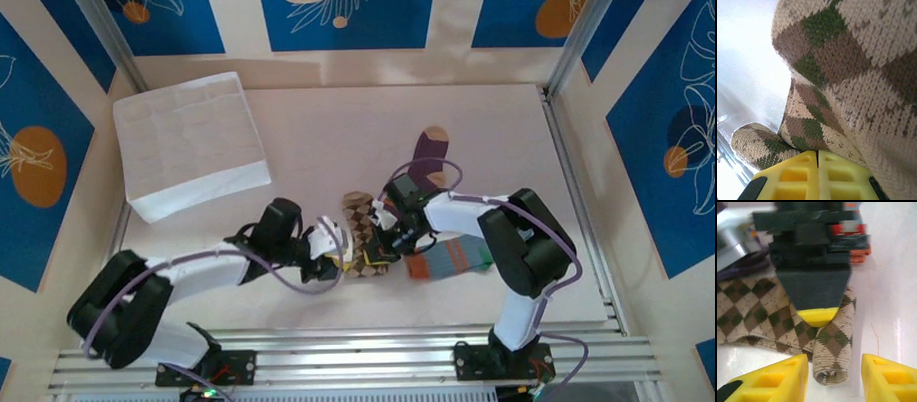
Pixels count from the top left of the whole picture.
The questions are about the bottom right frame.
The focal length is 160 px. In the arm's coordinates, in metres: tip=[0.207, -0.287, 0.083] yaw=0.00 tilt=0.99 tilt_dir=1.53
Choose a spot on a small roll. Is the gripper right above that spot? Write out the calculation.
Small roll: pixel (832, 362)
Where the gripper would land: (832, 372)
Gap right in the image ≈ 0.000 m
Gap up in the image ≈ 0.008 m
Image right, in the arm's axes = (cos(yaw), sin(yaw)) = (cos(0.00), sin(0.00)) = (1.000, 0.000)
Image up, in the arm's axes = (-sin(yaw), cos(yaw)) = (0.000, 1.000)
Move = gap right × image right + gap up × image up = 0.000 × (1.000, 0.000) + 0.008 × (0.000, 1.000) = (0.000, 0.008) m
Target = tip + move = (0.207, -0.287) + (0.000, 0.008) = (0.207, -0.279) m
Length of the move = √(0.000² + 0.008²) = 0.008 m
Lined up (within 0.02 m)? 0.008 < 0.02, so yes
